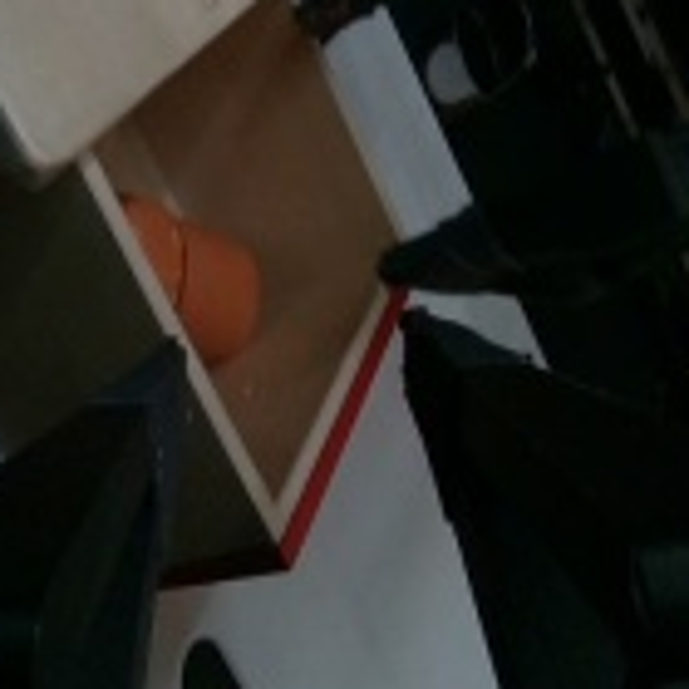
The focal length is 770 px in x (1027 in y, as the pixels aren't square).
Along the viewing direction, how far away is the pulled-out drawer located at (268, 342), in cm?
Depth: 29.5 cm.

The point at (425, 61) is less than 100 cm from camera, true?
yes

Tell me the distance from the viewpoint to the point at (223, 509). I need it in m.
Depth: 0.205 m.

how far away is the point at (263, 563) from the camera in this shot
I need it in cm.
Around 20.8 cm.

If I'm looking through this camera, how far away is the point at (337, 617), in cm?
It's about 34.4 cm away.

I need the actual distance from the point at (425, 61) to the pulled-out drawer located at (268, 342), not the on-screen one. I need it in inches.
~10.1 in

